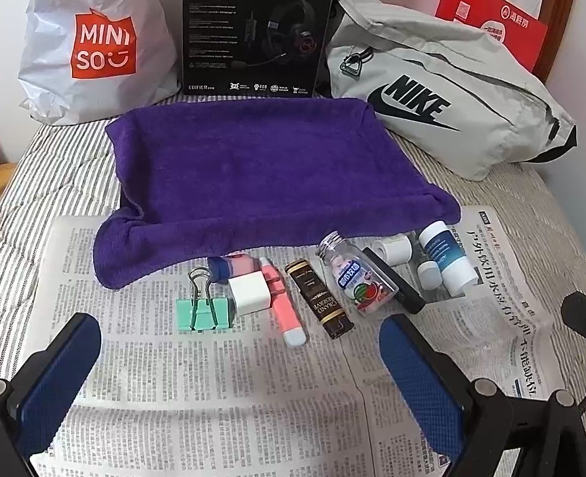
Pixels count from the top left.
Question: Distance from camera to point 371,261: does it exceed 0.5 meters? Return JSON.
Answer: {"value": false}

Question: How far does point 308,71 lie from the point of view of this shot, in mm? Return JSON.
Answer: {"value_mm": 478}

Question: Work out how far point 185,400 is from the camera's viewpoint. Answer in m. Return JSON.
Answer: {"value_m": 0.215}

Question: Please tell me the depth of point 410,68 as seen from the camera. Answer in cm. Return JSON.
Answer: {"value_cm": 42.3}

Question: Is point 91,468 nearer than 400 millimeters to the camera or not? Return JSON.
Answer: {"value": true}

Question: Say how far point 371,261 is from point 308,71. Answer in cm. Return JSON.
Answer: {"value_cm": 33.2}

